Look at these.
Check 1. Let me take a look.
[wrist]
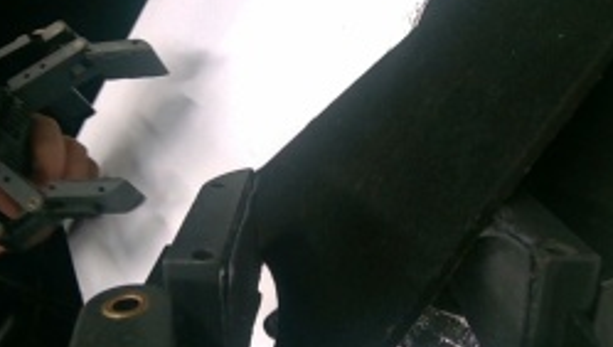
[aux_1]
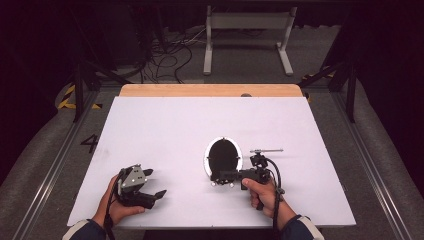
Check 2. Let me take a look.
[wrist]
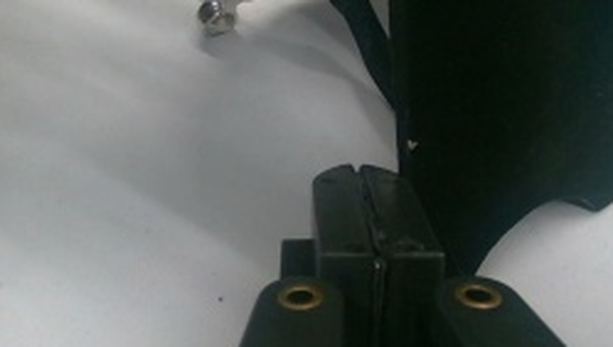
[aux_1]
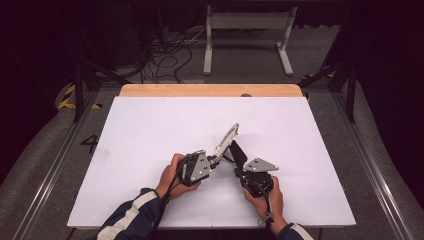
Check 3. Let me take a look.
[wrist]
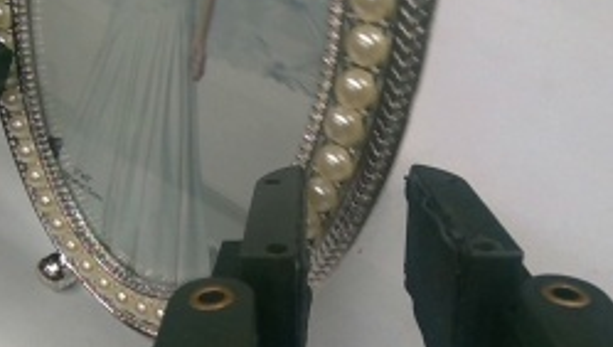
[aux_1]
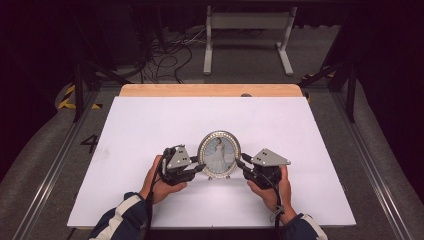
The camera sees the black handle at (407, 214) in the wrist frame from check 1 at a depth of 3.4 inches.
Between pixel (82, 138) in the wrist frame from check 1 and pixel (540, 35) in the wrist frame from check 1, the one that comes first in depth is pixel (540, 35) in the wrist frame from check 1.
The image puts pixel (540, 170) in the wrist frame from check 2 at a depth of 4.4 inches.
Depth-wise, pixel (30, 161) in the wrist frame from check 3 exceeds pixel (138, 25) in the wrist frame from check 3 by 1.1 inches.
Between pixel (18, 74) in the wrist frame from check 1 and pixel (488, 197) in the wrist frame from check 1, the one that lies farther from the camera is pixel (18, 74) in the wrist frame from check 1.
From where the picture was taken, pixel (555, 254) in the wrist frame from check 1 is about 2.7 inches away.
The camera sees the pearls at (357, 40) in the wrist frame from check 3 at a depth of 3.5 inches.
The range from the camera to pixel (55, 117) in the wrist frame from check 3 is 6.3 inches.
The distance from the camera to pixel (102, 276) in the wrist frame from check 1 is 12.0 inches.
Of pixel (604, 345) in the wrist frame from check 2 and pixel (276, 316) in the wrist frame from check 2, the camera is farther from pixel (604, 345) in the wrist frame from check 2.
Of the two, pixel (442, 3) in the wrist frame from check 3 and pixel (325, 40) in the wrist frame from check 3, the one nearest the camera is pixel (325, 40) in the wrist frame from check 3.
